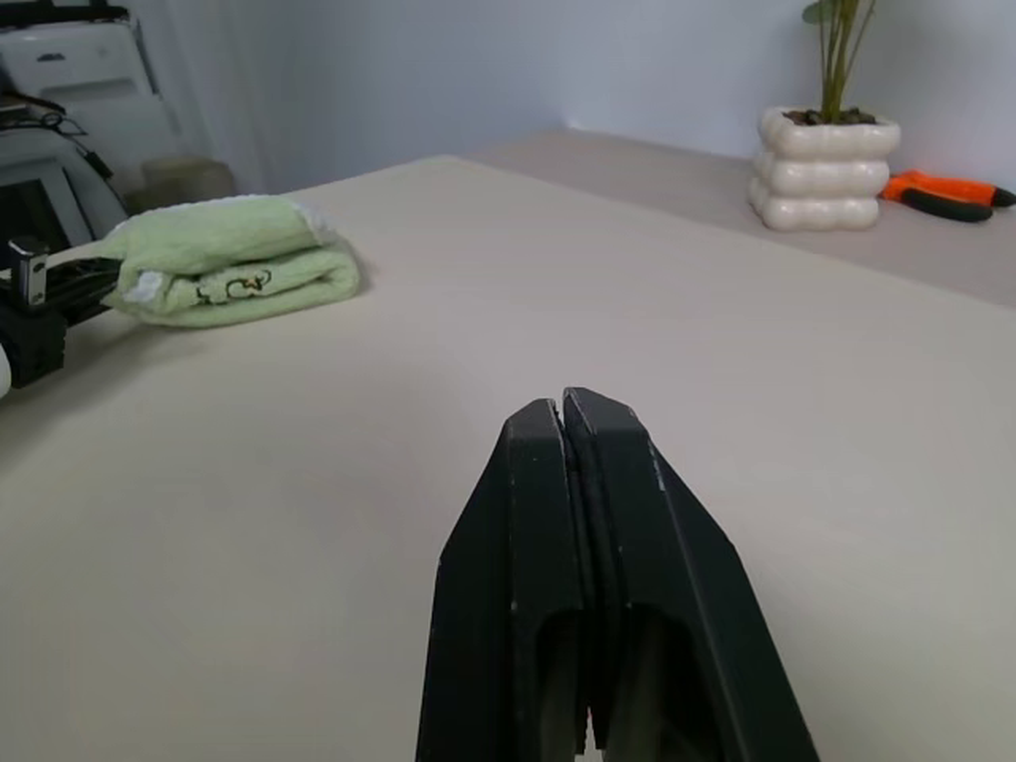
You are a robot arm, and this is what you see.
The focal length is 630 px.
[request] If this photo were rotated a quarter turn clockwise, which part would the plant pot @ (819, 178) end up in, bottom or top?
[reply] bottom
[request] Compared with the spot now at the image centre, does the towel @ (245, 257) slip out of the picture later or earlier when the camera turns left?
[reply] later
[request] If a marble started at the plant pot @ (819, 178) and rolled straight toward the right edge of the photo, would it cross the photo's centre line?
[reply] no
